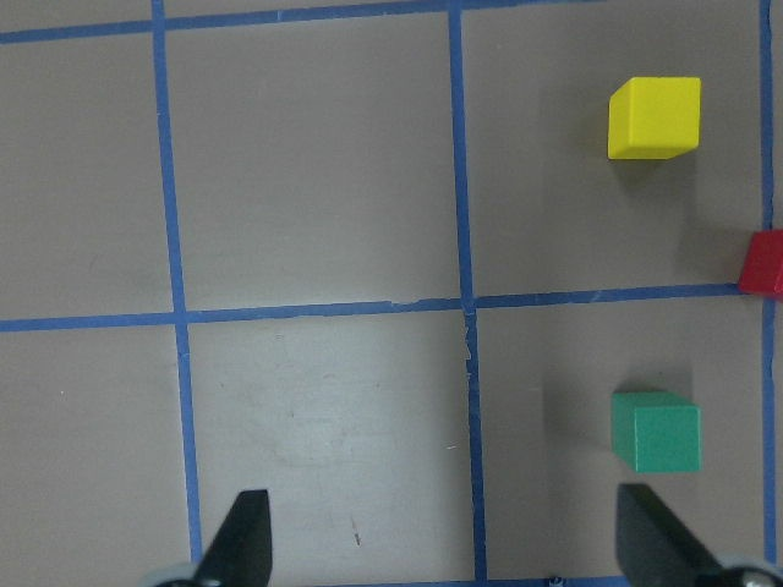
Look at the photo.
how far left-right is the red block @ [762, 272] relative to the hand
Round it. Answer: Roughly 0.26 m right.
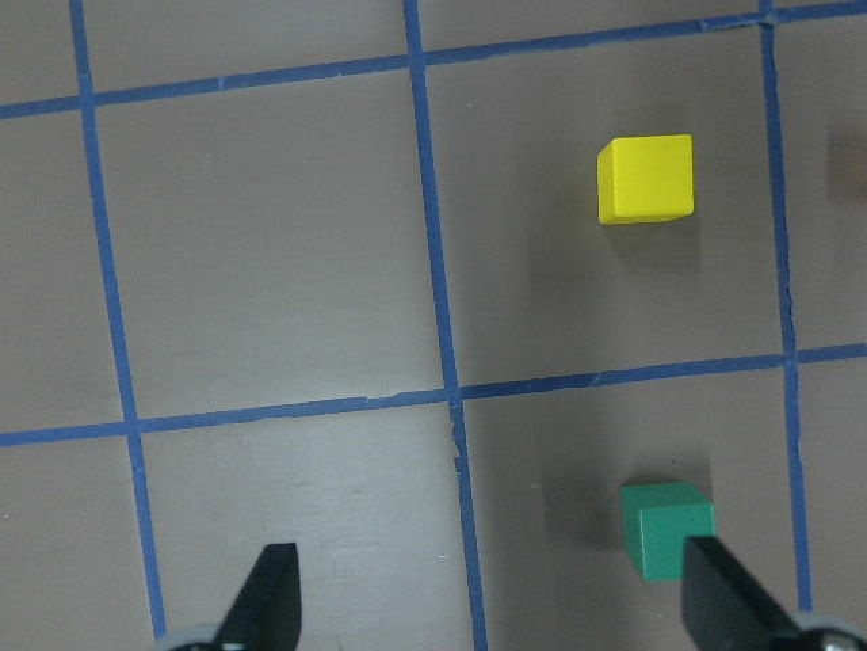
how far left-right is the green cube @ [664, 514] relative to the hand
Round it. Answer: Roughly 0.13 m right.
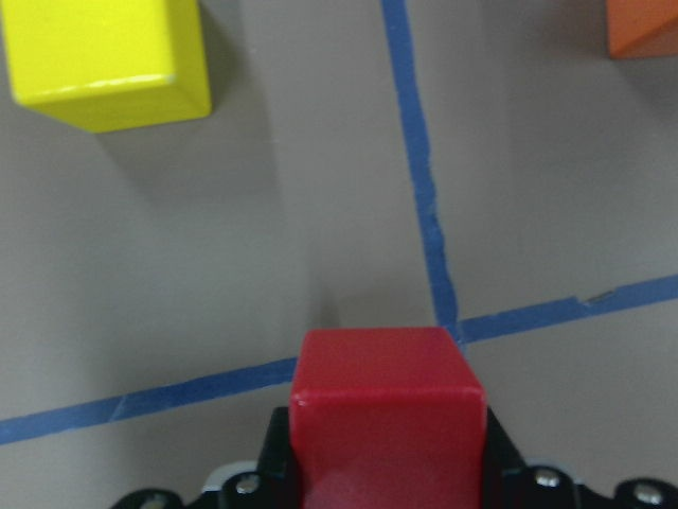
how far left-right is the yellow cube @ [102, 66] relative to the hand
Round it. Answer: Roughly 0.08 m left.
